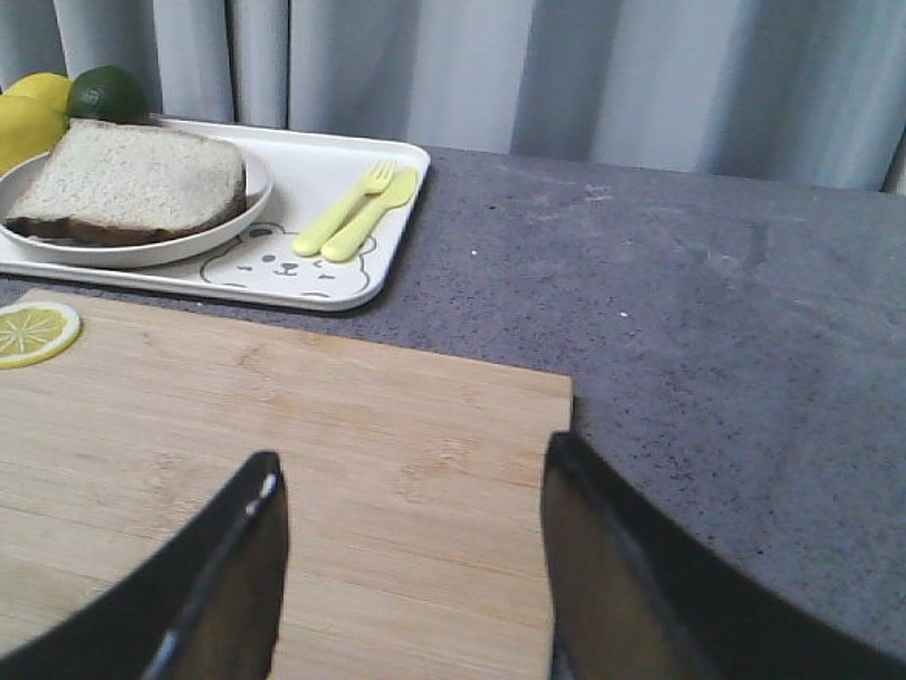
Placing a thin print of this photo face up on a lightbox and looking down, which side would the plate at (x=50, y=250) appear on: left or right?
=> left
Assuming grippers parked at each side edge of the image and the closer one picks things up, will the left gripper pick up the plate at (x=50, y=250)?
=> yes
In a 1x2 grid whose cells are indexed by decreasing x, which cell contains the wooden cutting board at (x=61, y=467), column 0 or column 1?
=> column 1
